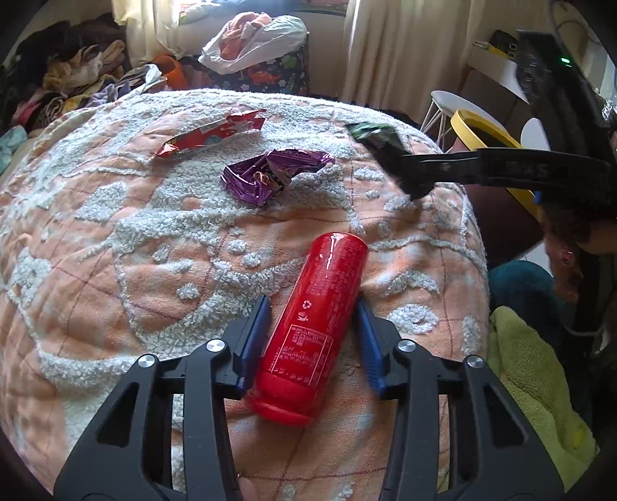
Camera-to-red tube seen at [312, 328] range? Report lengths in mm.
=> 91
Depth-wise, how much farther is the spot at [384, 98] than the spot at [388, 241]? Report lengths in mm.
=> 944
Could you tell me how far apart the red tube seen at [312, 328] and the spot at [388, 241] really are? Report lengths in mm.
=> 83
